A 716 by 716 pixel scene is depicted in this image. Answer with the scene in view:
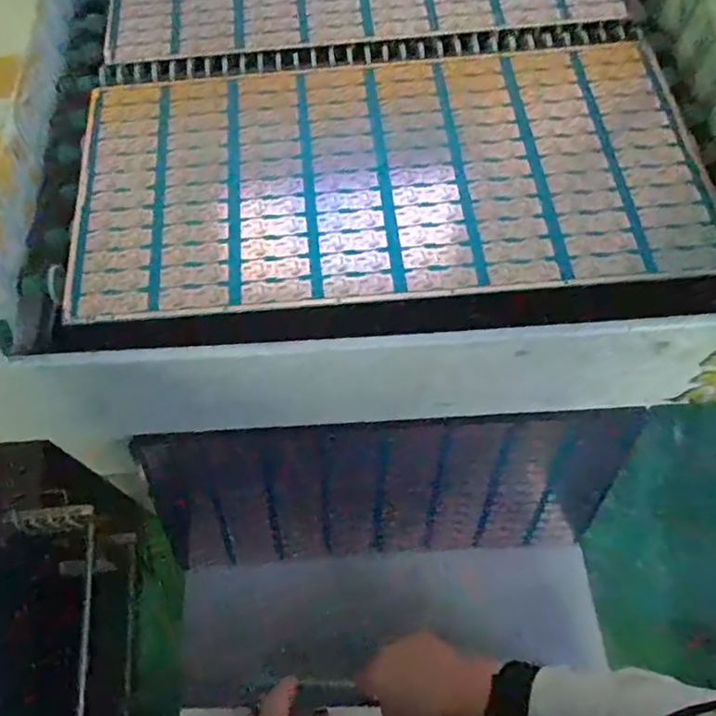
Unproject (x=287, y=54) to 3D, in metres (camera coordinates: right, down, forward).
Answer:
(-0.082, -0.345, 0.687)

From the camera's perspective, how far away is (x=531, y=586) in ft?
2.939

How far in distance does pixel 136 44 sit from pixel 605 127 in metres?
0.523

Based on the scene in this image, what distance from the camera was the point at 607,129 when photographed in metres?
0.634

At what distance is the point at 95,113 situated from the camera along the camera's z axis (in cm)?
63.6

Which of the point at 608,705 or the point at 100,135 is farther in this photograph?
the point at 100,135

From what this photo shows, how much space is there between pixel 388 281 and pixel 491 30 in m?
0.373

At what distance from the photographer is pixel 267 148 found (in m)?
0.609

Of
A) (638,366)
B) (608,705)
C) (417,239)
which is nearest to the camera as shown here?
(608,705)

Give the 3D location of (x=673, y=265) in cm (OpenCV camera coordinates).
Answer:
(27.0, -8.0, 54.7)

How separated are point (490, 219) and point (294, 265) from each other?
0.612 ft

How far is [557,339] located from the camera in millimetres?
550

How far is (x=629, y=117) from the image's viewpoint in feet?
2.090

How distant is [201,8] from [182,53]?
7.6 cm

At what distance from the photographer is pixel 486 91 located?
2.160 ft

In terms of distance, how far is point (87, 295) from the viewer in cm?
52.1

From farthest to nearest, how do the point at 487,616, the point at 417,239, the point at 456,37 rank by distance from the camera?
the point at 487,616 > the point at 456,37 > the point at 417,239

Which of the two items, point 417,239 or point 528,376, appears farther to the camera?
point 528,376

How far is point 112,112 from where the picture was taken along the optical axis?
63.6 centimetres

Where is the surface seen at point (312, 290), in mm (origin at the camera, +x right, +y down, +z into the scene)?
(-42, -61, 538)

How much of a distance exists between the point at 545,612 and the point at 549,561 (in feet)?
0.247

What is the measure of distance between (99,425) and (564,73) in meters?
0.641

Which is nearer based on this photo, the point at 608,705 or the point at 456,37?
the point at 608,705
